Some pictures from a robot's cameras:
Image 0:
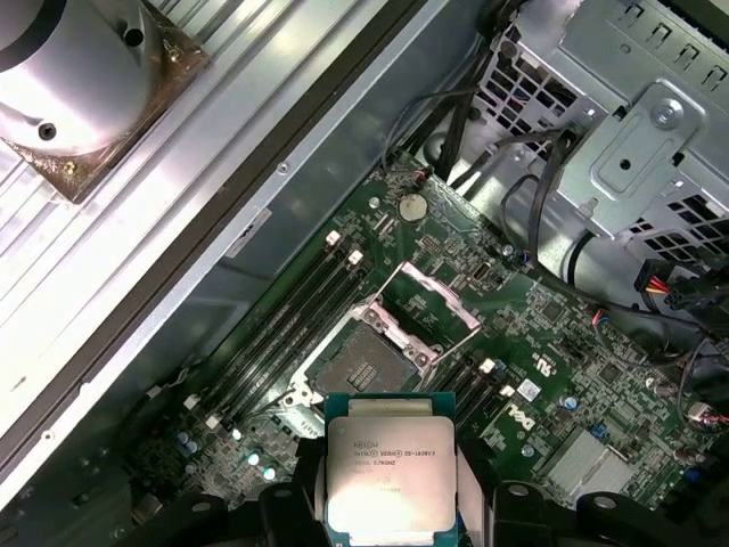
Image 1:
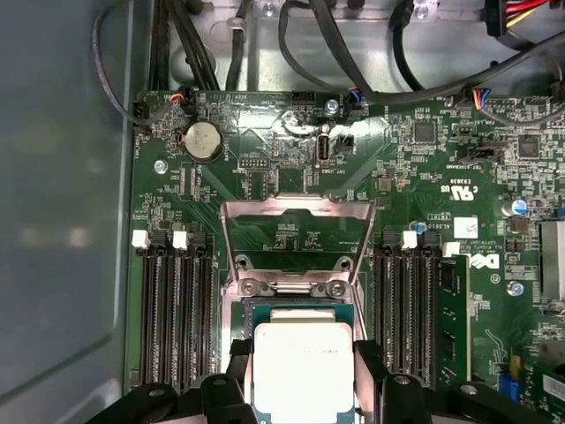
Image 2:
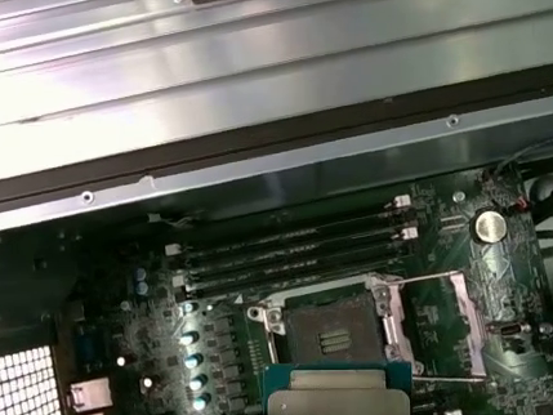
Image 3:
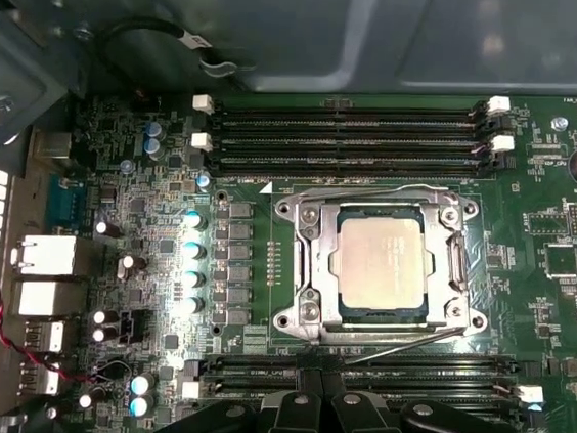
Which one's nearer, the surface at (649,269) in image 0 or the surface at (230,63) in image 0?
The surface at (649,269) in image 0.
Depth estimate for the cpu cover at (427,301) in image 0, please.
~12.6 inches.
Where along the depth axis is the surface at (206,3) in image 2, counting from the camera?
~15.2 inches.
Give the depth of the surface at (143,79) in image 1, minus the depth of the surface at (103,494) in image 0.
-1.7 inches.
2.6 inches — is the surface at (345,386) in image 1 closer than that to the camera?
No.
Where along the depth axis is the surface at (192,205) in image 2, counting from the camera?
~11.9 inches.
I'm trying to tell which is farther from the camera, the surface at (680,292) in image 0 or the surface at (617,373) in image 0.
The surface at (617,373) in image 0.
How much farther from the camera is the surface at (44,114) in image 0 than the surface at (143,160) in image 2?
4.6 inches.
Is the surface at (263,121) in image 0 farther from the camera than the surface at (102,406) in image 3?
Yes.
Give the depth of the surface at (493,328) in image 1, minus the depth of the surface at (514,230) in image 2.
-5.3 inches.
